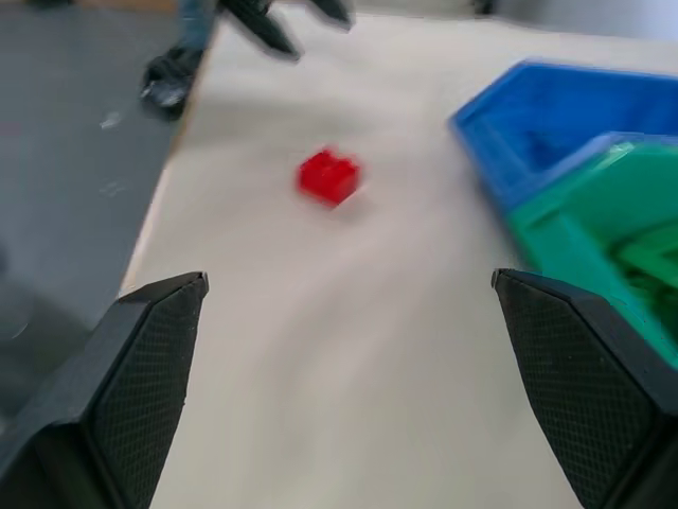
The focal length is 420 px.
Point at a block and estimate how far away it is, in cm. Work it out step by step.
Position in the image: (327, 176)
Endpoints: (303, 162), (354, 190)
Size in the image = sqrt((354 - 303)^2 + (190 - 162)^2) = 58 px
Actual size ≈ 3.8 cm
Depth = focal length * actual size / size in the image = 420 * 3.8 / 58 = 27.5 cm
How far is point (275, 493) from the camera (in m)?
0.145
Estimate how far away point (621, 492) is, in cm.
6.1
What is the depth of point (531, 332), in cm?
8.6
